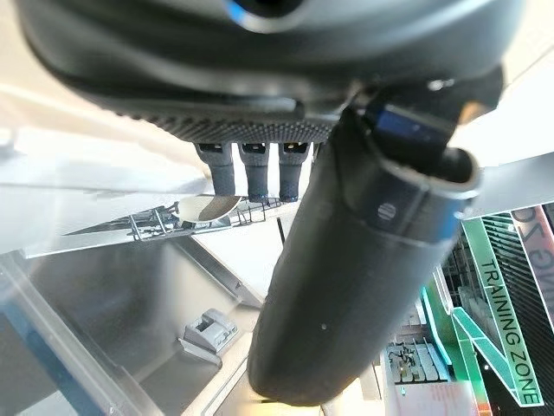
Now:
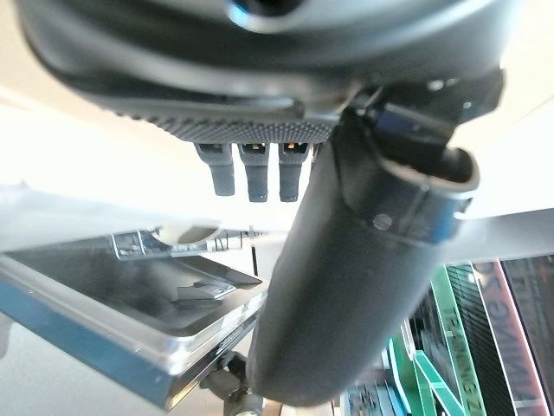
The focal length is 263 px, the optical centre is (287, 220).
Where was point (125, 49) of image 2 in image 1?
on the gripper
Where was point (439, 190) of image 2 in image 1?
on the gripper
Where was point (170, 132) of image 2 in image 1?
on the gripper
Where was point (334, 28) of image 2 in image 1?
on the gripper
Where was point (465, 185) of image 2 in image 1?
on the gripper
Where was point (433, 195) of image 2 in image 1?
on the gripper
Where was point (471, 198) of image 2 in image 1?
on the gripper
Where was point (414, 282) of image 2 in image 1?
on the gripper
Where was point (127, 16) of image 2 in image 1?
on the gripper
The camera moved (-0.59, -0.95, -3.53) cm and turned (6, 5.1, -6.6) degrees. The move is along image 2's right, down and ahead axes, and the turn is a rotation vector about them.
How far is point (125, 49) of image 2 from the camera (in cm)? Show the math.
Match in image 1: it moves with the camera, so can't triangulate
Estimated depth ≈ 4.6 cm
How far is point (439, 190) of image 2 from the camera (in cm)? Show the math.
Match in image 1: it moves with the camera, so can't triangulate
Estimated depth ≈ 5.1 cm
